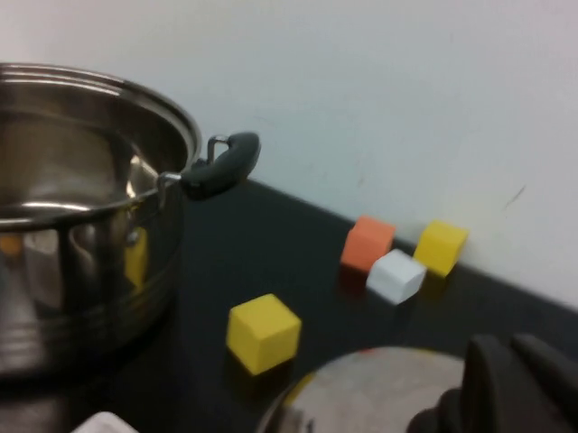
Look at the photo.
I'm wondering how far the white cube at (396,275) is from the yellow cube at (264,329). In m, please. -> About 0.149 metres.
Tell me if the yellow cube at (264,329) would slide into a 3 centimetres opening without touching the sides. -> no
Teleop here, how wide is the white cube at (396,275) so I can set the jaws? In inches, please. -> My estimate is 1.8 inches.
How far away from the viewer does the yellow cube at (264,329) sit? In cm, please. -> It's 35.8 centimetres away.
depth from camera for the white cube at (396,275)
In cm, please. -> About 45.9 centimetres from the camera.
